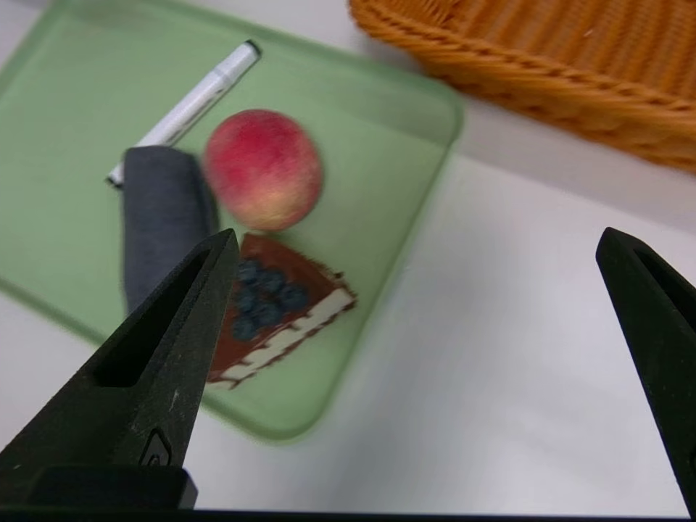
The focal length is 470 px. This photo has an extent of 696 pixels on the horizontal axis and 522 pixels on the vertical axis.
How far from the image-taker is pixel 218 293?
0.107 metres

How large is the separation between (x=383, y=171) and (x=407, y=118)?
0.045 meters

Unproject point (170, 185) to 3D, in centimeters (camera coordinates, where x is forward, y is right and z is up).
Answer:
(30.8, -11.3, 4.8)

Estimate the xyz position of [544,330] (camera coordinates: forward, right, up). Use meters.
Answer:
(0.281, 0.120, -0.043)

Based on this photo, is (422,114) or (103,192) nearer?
(422,114)

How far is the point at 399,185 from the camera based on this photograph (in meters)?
0.324

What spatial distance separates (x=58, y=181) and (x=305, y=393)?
0.853 ft

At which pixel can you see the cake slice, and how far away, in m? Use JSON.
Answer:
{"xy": [286, 312], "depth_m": 0.264}

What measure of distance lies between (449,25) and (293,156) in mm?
166

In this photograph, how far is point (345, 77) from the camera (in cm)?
35.8

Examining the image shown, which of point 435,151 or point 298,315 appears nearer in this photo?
point 298,315

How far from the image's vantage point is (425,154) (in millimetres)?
327

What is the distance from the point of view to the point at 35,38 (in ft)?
1.399

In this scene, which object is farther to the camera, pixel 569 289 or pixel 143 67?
pixel 143 67

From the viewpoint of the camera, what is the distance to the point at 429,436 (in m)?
0.276

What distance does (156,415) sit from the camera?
75 mm

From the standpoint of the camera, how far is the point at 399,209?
0.319 metres

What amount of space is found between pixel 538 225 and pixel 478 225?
3.9cm
